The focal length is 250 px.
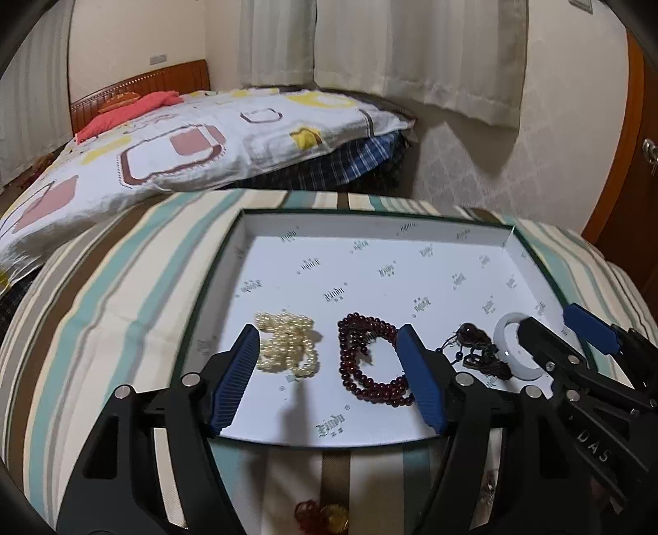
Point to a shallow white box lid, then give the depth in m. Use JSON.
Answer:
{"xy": [370, 230], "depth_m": 0.266}

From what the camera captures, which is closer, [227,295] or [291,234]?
[227,295]

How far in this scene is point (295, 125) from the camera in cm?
60.4

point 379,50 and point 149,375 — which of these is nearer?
point 149,375

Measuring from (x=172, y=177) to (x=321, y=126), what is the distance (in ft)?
1.34

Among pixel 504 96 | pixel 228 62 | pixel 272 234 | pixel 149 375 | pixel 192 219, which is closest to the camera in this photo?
pixel 149 375

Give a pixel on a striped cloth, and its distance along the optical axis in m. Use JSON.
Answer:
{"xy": [123, 296], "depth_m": 0.193}

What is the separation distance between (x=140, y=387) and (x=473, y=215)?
1.537ft

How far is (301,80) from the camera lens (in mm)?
972

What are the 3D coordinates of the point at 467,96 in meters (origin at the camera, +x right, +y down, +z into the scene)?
(0.413, -0.504, 0.546)

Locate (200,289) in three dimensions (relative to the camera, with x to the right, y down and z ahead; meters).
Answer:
(-0.094, 0.017, 0.169)

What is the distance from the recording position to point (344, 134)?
0.65 metres

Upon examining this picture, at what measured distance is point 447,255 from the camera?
0.853 ft

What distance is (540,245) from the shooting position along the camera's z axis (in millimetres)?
298

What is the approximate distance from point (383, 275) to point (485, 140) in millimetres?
742

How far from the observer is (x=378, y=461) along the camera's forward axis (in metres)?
0.12

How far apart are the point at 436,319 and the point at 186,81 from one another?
2679 millimetres

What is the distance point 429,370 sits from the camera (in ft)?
0.26

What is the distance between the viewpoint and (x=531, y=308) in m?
0.20
